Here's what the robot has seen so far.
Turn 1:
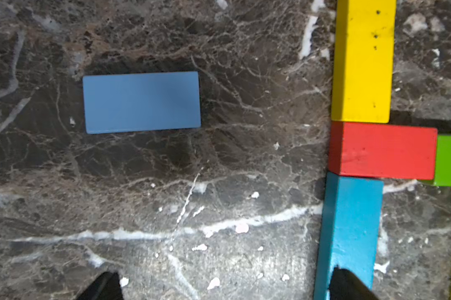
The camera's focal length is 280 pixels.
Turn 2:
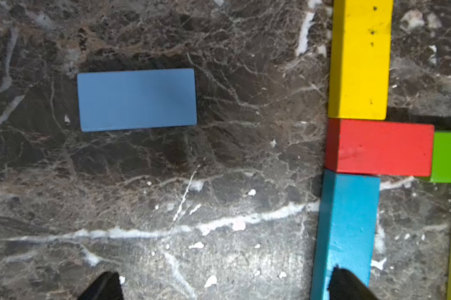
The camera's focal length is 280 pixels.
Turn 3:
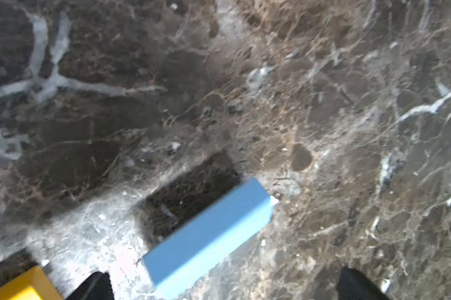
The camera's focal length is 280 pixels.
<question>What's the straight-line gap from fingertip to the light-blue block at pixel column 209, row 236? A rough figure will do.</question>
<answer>2 centimetres</answer>
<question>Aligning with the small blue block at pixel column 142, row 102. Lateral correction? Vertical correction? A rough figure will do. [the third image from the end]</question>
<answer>4 centimetres to the left / 3 centimetres up</answer>
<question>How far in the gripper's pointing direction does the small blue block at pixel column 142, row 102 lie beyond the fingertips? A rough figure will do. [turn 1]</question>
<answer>8 centimetres</answer>
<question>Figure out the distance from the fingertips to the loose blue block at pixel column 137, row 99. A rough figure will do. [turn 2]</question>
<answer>9 centimetres</answer>
